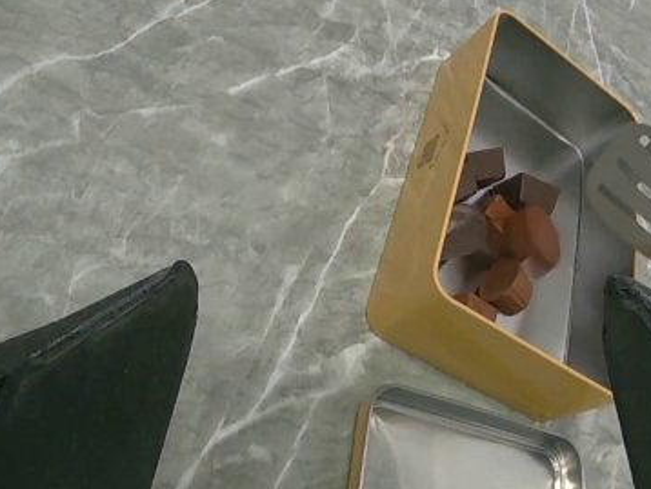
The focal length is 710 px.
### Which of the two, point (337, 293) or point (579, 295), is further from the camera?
point (579, 295)

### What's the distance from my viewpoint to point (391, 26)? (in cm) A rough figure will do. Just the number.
40

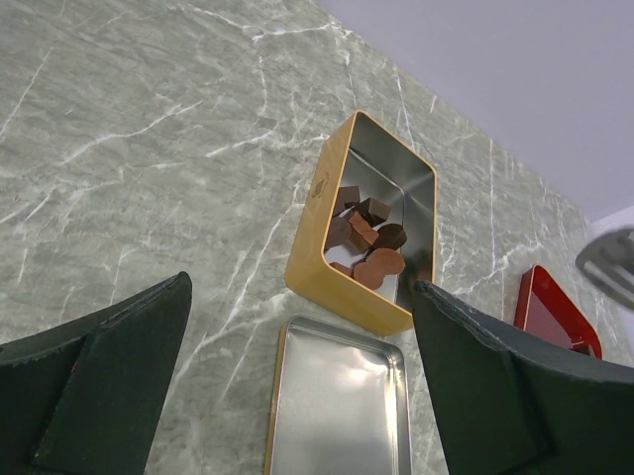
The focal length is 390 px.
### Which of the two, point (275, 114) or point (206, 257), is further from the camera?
point (275, 114)

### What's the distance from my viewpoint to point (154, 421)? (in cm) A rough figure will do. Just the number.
12

